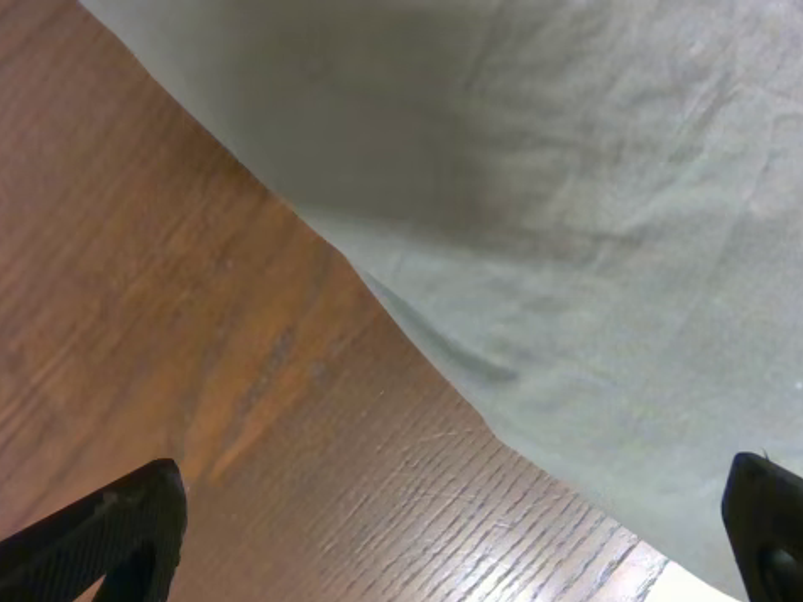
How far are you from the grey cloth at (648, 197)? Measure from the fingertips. 5.2 inches.
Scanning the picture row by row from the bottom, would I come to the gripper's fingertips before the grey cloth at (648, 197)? Yes.
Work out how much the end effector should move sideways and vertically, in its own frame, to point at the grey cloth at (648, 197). 2.6 inches right, 1.0 inches up.
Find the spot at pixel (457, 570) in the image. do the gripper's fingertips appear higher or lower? Higher.
